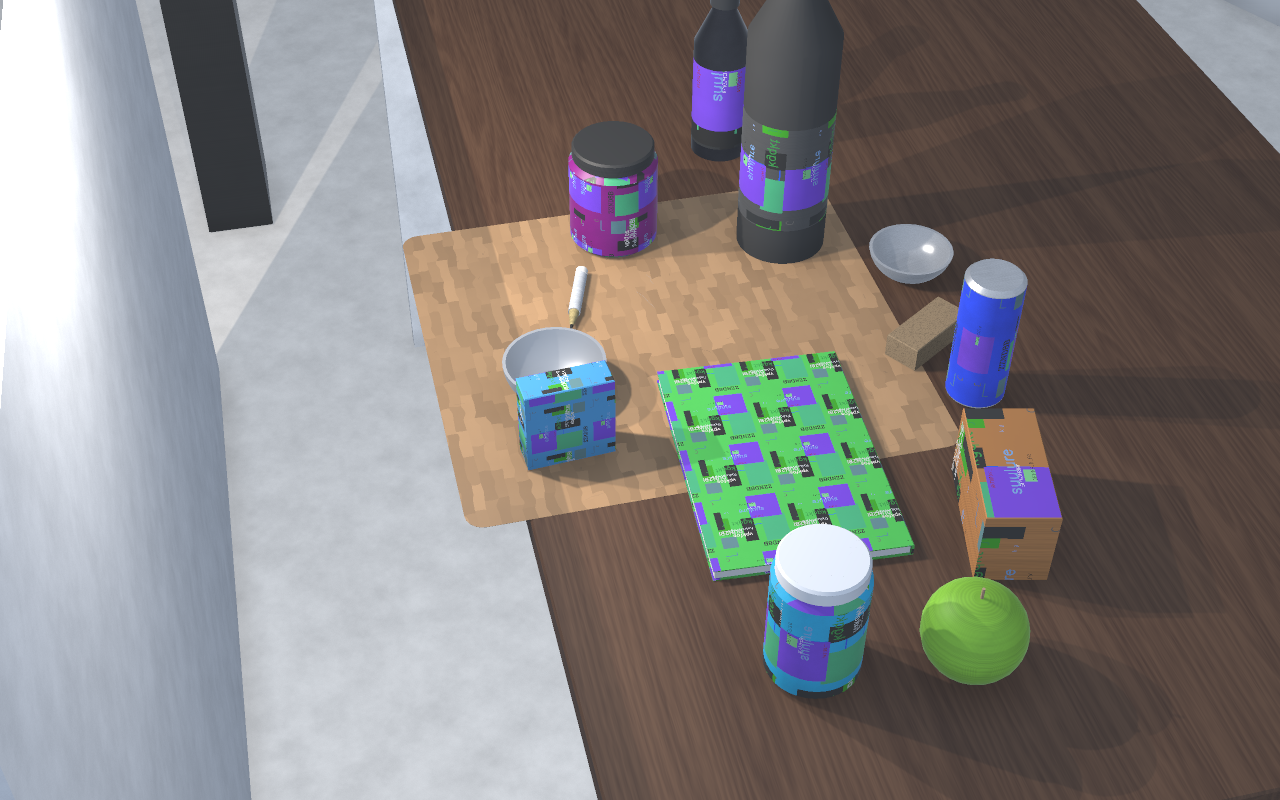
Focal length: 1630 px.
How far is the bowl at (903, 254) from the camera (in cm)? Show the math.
Physical size ≈ 7.9 cm
Edge pixels: (871, 254), (952, 254)
Size in pixels = 952 - 871 = 81 px
Distance from the camera = focal length · physical size / size in pixels = 1630 · 7.9 / 81 = 159.0 cm
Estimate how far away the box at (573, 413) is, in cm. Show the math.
Physical size ≈ 8.2 cm
Edge pixels: (519, 424), (614, 405)
Size in pixels = √((614 - 519)² + (424 - 405)²) = 97 px
Distance from the camera = focal length · physical size / size in pixels = 1630 · 8.2 / 97 = 137.8 cm
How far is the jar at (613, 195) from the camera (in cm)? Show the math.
Physical size ≈ 13.1 cm
Edge pixels: (613, 121), (613, 256)
Size in pixels = 256 - 121 = 135 px
Distance from the camera = focal length · physical size / size in pixels = 1630 · 13.1 / 135 = 158.2 cm
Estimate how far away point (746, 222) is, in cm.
160.3
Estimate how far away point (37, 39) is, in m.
1.30
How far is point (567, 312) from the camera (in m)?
1.56
